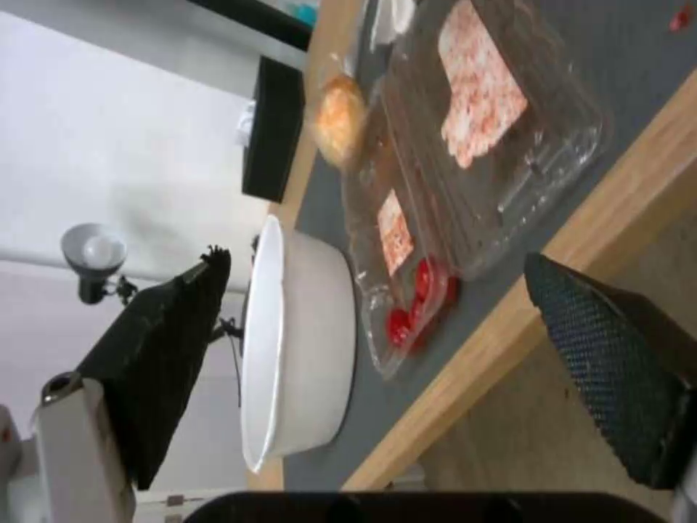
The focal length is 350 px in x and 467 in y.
the spot at column 83, row 449 depth from viewpoint (inches): 2.4
dist the spot at column 652, row 110 to the spot at column 486, row 61 (inches): 4.5
the spot at column 677, row 126 depth from viewpoint (inches): 5.6
depth at the spot at column 652, row 110 (inches): 5.9
z offset the spot at column 486, row 61 from the spot at column 620, row 166 (inches): 3.3
depth to the spot at column 553, row 79 (inches): 7.8
